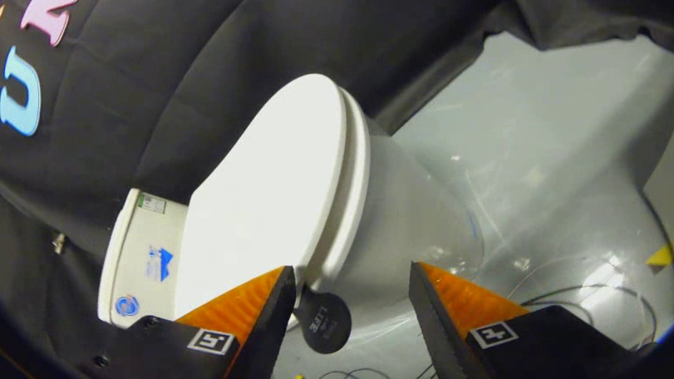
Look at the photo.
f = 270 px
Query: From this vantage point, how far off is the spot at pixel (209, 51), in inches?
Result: About 19.5 inches.
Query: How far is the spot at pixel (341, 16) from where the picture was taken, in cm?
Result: About 50.2 centimeters.
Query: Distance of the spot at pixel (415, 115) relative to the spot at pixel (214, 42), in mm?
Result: About 573 millimeters.
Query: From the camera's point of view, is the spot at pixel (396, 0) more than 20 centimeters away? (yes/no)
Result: Yes.
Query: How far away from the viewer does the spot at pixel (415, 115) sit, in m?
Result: About 0.715 meters.
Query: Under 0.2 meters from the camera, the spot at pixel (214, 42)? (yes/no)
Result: No.
